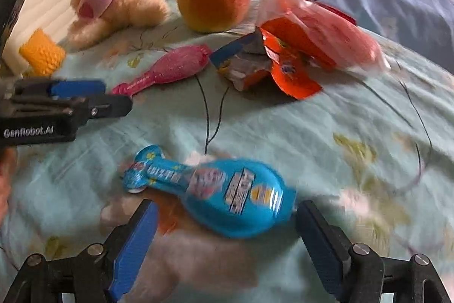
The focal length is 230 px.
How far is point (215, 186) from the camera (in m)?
0.119
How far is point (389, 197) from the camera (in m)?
0.111
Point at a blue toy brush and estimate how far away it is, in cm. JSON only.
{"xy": [224, 192], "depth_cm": 11.6}
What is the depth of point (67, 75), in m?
0.270
